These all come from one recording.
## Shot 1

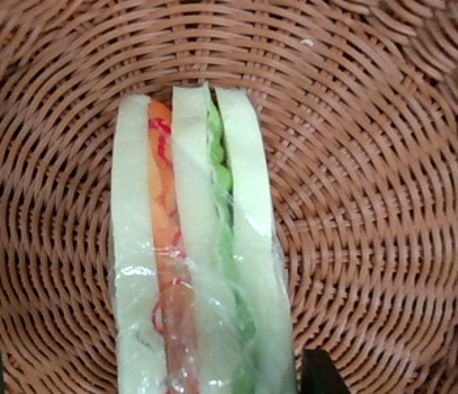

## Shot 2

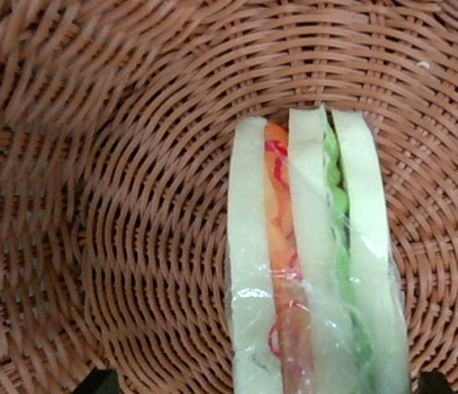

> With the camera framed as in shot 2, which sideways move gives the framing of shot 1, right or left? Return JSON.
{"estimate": "right"}
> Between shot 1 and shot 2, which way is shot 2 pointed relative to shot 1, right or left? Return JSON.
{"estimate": "left"}
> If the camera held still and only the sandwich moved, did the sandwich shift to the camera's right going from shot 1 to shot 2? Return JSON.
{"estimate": "yes"}
